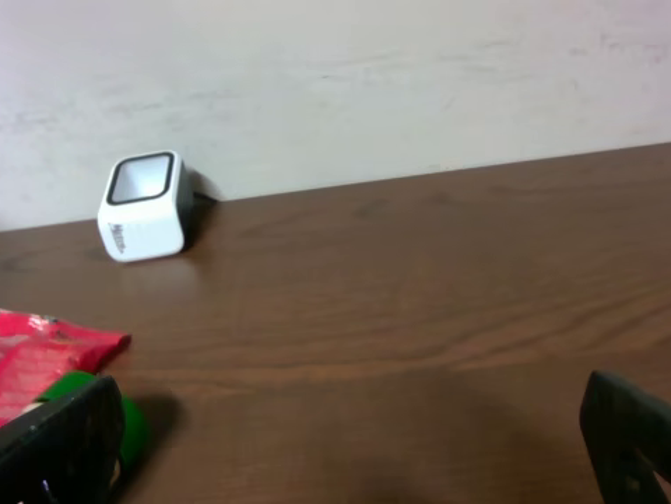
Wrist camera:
### Scrolling through this picture from its upper end, which of the package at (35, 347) or the white cube scanner do you come across first?
The white cube scanner.

### To place a cup beside the white cube scanner on the side away from the package, should it go right or left of the white cube scanner in the image?
Right.

### In the camera image, is it false that the package isn't on the white cube scanner's right?
No.

